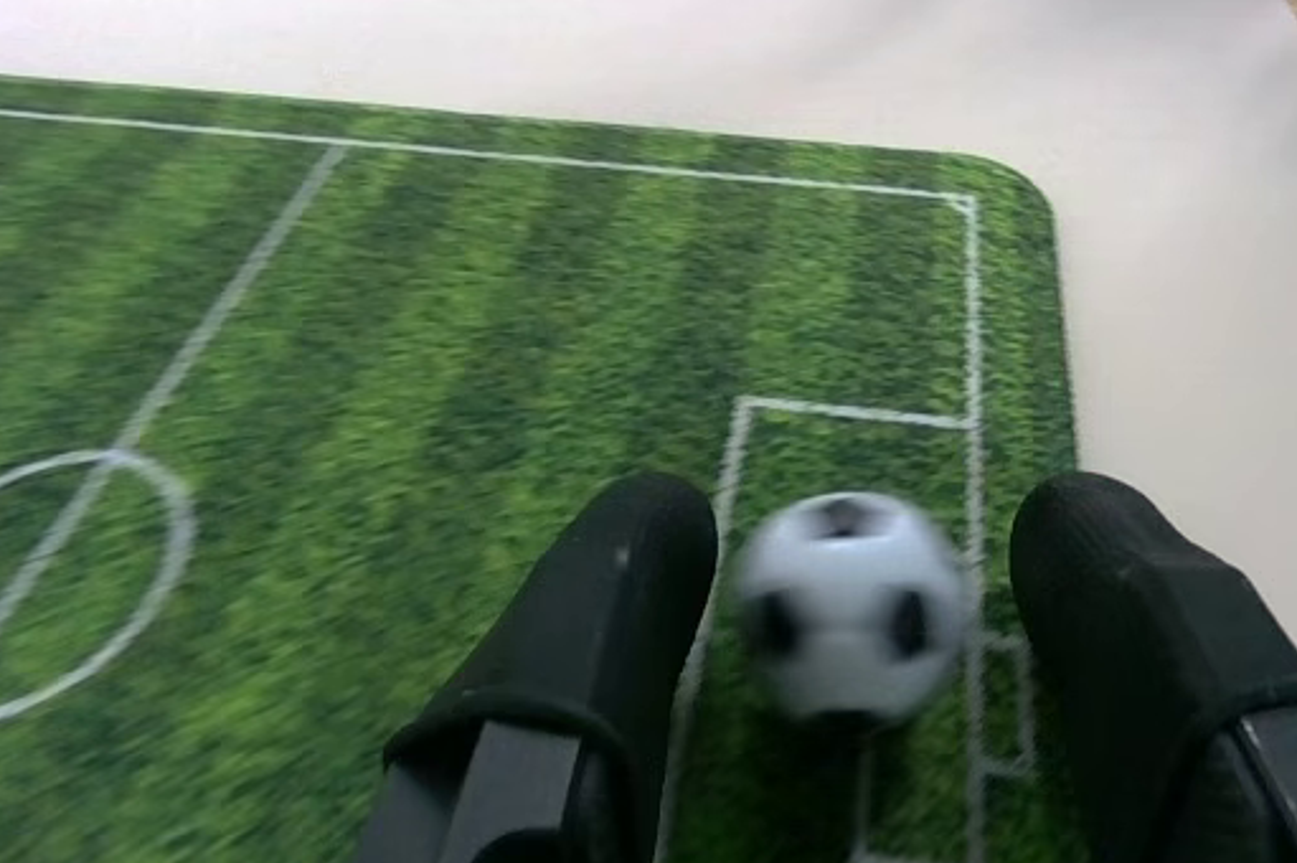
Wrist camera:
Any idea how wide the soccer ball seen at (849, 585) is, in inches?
The span of the soccer ball seen at (849, 585) from edge to edge is 0.9in.

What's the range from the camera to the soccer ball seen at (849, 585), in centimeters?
From where the picture was taken, the soccer ball seen at (849, 585) is about 9.0cm away.

